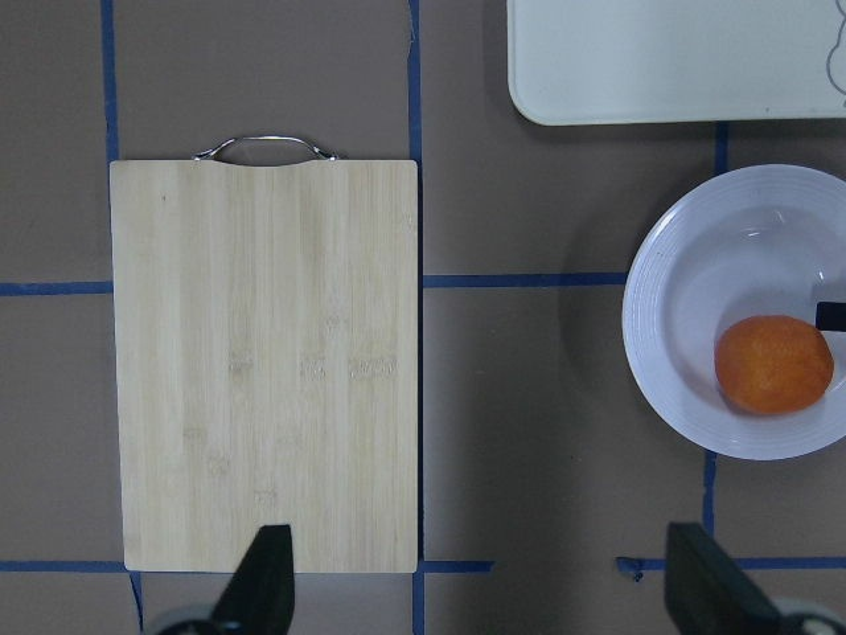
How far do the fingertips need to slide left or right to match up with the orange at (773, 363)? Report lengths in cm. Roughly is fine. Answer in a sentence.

Centering the tool tip on the orange at (773, 363) calls for a sideways translation of 23 cm right.

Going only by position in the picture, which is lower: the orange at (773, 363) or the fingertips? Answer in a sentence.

In the picture, the fingertips appear lower than the orange at (773, 363).

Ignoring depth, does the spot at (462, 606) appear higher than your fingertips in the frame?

No.

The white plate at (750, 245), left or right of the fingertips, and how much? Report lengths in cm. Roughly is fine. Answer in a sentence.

For the fingers to line up with the white plate at (750, 245), the hand should shift 24 cm right.

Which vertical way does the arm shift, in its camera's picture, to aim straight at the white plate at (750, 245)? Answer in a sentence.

To face the white plate at (750, 245) head-on, the arm should shift in its camera frame up.

